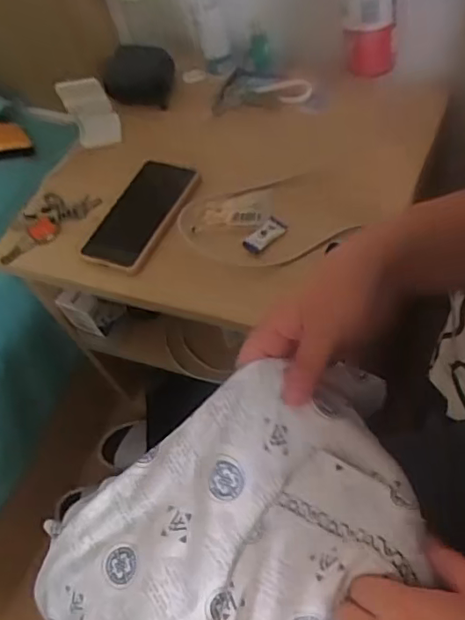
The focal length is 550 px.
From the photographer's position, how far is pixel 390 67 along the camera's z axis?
75.0cm

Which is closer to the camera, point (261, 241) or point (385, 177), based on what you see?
point (261, 241)

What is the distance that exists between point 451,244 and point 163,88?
61.2 centimetres

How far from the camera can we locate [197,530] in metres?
0.344

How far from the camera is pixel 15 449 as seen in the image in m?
0.924

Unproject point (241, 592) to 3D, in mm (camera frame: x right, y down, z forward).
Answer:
(4, 178, 325)

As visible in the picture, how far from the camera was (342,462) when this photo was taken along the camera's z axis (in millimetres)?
342

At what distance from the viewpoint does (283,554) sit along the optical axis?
328 millimetres

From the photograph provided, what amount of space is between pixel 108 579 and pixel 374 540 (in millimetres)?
178

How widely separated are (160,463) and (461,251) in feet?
0.824

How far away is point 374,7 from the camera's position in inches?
27.27

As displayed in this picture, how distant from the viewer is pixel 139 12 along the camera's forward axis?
0.894 meters

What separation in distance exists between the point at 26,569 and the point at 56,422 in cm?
26.8

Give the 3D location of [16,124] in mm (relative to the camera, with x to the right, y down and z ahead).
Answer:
(-328, -274, 1054)

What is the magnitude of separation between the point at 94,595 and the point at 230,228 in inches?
17.34

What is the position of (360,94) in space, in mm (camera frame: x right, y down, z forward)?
(171, -264, 766)

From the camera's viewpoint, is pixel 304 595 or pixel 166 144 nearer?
pixel 304 595

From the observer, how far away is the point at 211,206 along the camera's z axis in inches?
28.05

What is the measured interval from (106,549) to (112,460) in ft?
2.313

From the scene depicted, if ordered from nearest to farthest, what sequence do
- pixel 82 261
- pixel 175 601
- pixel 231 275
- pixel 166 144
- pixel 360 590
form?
pixel 360 590 < pixel 175 601 < pixel 231 275 < pixel 82 261 < pixel 166 144

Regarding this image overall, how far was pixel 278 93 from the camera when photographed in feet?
2.716

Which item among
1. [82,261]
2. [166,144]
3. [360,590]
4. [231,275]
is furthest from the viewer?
[166,144]

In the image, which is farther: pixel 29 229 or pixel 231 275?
pixel 29 229
